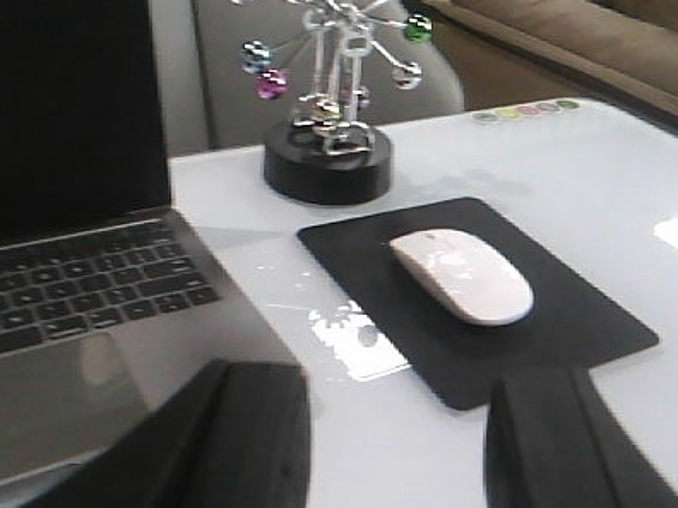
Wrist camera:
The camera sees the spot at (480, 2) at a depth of 61.5 inches.
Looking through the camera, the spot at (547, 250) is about 23.9 inches away.
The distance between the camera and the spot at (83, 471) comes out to 3.5 inches.
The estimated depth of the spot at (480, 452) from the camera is 16.9 inches.
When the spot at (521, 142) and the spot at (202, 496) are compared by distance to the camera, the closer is the spot at (202, 496).
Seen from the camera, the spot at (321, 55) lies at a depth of 25.7 inches.
